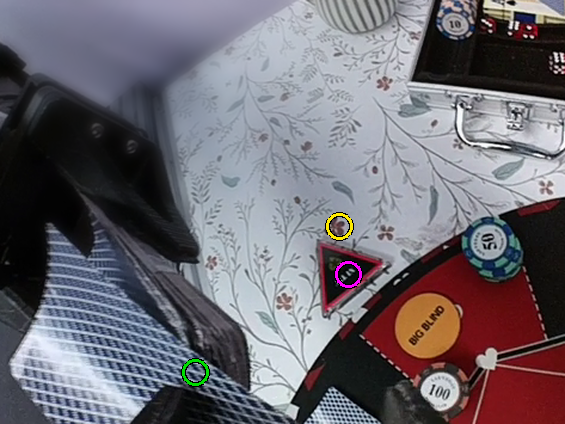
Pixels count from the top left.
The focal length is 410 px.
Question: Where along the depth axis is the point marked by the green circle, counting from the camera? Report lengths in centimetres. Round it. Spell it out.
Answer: Nine centimetres.

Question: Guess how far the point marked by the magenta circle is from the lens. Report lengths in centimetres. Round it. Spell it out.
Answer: Thirty-two centimetres.

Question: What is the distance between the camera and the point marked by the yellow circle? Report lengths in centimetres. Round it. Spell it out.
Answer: Thirty-five centimetres.

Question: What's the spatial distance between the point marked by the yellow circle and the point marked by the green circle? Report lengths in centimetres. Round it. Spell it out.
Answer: Twenty-eight centimetres.

